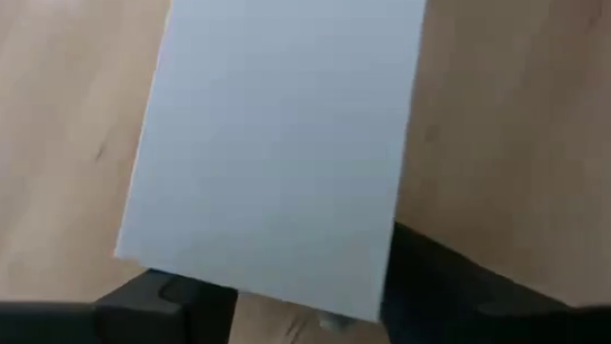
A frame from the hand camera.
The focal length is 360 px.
Q1. sideways offset the plain white cover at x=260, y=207 vs gripper
Use meters. Just the number. Positive means right.
A1. -0.01

Q2. Teleop question: on the wrist feed, do I drive up or down to aim at the plain white cover?
A2. up

